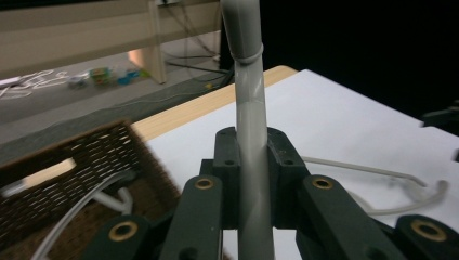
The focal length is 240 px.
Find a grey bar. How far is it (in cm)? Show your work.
Pixel: (251, 134)
Edge pixels: (236, 130), (266, 128)
Size in the image = √((266 − 236)² + (130 − 128)²) = 30 px
Actual size ≈ 1.3 cm
Distance from the camera = focal length × actual size / size in the image = 240 × 1.3 / 30 = 10.4 cm
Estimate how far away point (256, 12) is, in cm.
9.1
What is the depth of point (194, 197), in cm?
6.5
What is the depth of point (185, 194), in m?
0.067
